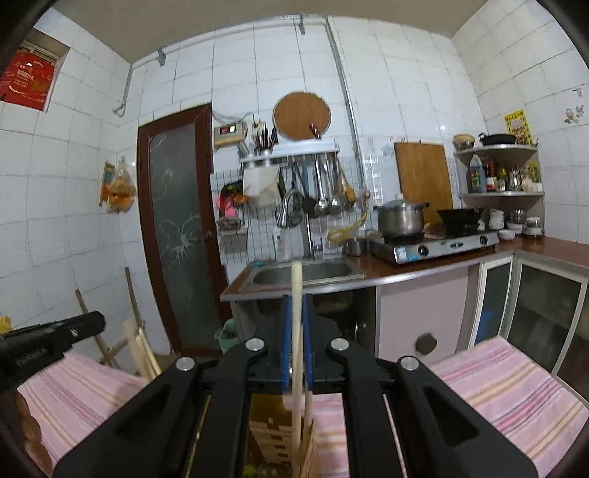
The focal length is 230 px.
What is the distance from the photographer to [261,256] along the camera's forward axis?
1418 millimetres

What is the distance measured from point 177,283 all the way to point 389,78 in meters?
2.209

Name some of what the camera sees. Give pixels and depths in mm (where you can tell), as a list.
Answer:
- lidded steel pot [401, 219]: 987 mm
- long pale wooden stick [296, 313]

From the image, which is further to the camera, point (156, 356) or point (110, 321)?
point (156, 356)

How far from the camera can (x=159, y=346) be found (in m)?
1.536

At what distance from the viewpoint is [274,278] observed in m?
1.025

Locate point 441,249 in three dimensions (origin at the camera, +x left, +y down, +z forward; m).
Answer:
(-0.677, 0.038, 0.894)

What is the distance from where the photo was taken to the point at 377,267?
976 mm

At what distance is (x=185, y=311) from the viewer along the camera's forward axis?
1.518 meters

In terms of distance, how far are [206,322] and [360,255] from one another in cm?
118.2

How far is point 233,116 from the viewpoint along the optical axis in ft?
4.303

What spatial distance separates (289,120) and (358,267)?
99.3cm

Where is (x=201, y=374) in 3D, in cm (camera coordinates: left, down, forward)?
(3.3, 4.7, 6.5)

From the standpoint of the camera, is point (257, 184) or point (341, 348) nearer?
point (341, 348)

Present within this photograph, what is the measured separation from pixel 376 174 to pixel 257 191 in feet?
2.508

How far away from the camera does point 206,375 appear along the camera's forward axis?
2.57 inches

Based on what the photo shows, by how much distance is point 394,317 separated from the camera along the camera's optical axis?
2.942ft

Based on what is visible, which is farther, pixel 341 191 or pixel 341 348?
pixel 341 191
